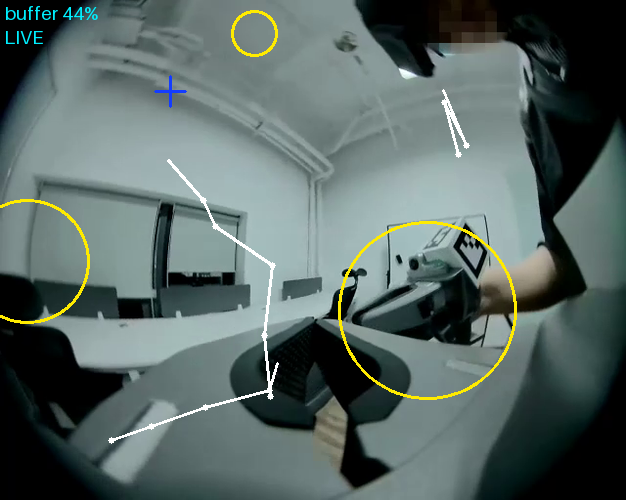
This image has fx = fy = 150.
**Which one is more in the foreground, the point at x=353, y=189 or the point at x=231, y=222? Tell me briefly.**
The point at x=231, y=222.

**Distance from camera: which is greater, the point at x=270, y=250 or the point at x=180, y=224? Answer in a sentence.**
The point at x=270, y=250 is farther.

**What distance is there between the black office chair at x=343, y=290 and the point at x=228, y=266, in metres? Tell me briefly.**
About 1.30 meters.

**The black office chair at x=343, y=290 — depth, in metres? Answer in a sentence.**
It's about 1.49 meters away.

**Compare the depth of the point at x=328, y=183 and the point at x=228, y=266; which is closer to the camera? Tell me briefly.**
The point at x=228, y=266, I think.

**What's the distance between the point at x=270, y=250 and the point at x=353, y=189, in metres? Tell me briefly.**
About 1.69 meters, straight-line.

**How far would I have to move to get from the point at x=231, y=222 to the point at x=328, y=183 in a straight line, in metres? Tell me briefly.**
Looks like 1.90 meters.

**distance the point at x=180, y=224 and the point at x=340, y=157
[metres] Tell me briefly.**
Looks like 2.77 meters.

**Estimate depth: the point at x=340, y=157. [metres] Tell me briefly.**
Maybe 2.57 meters.

